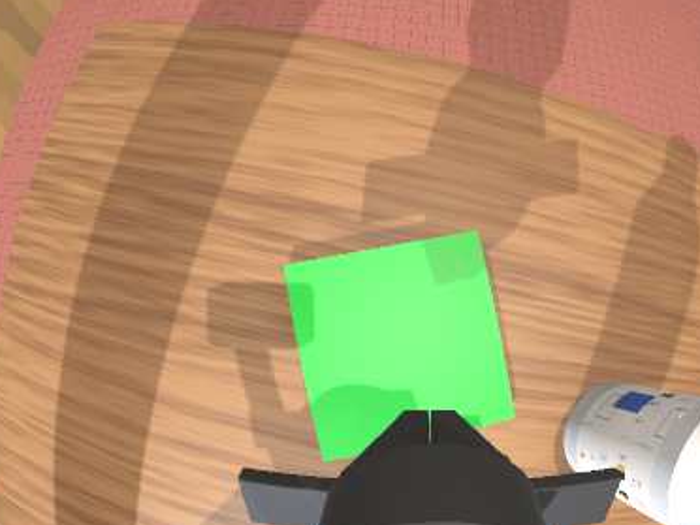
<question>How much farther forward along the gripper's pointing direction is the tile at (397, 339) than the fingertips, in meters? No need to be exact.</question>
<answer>0.06</answer>
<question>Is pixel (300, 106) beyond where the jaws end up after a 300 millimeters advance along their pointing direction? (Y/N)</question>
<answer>N</answer>
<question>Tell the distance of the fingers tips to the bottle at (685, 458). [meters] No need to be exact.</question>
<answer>0.10</answer>
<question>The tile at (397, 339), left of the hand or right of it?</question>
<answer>left</answer>
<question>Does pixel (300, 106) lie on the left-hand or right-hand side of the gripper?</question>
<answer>left</answer>
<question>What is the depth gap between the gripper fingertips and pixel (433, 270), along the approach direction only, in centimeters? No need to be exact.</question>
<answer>7</answer>
